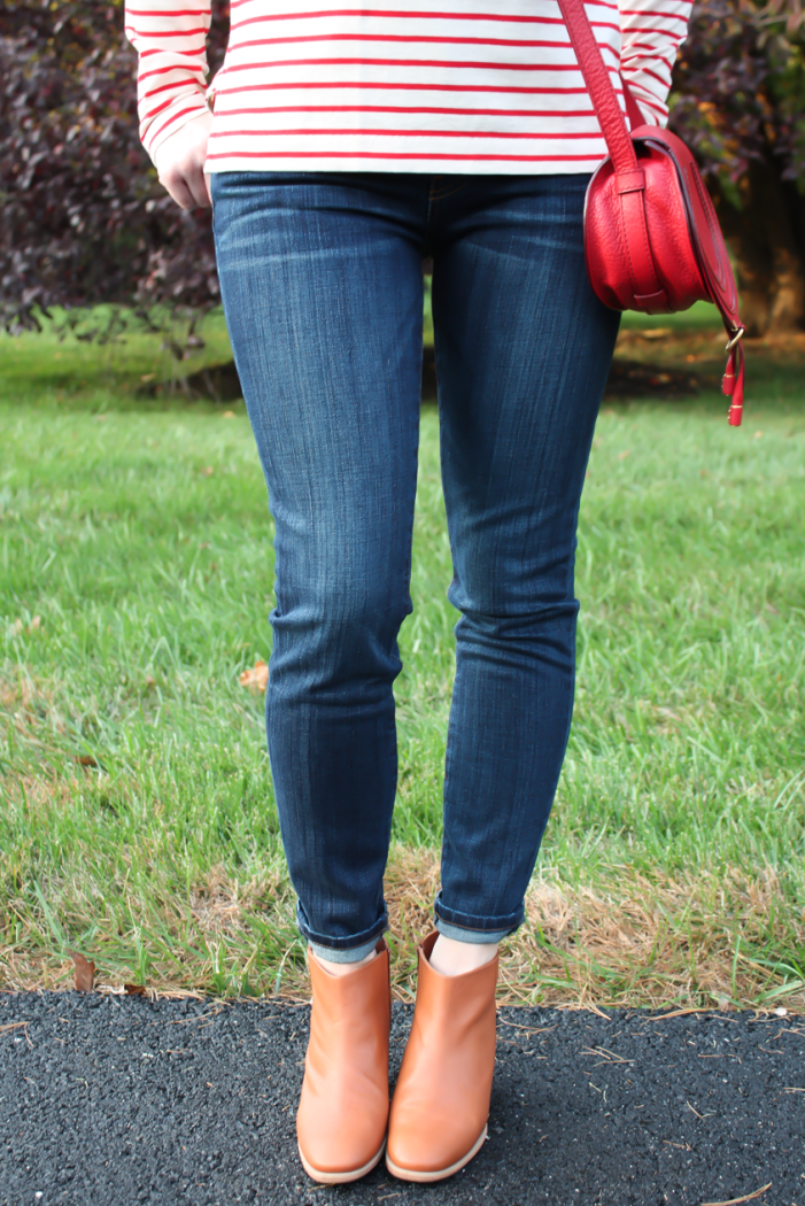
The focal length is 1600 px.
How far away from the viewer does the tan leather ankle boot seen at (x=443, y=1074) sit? 1.51 m
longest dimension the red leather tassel 0.08 m
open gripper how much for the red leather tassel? 0.02 m
